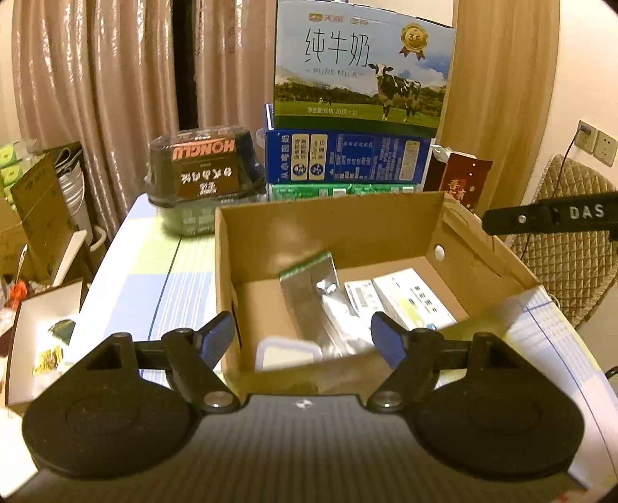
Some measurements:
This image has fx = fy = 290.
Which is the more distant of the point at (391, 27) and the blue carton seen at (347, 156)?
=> The blue carton seen at (347, 156).
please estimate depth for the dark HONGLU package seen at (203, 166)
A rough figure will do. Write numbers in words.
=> Forty-four centimetres.
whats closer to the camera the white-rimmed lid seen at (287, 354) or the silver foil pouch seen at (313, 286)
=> The white-rimmed lid.
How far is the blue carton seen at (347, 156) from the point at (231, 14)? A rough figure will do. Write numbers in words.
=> One hundred twenty-five centimetres.
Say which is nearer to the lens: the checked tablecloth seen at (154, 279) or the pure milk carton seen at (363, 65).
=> The pure milk carton.
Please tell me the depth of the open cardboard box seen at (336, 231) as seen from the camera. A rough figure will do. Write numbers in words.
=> Forty-one centimetres.
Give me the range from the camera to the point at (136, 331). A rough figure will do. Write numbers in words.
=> Thirty-five centimetres.
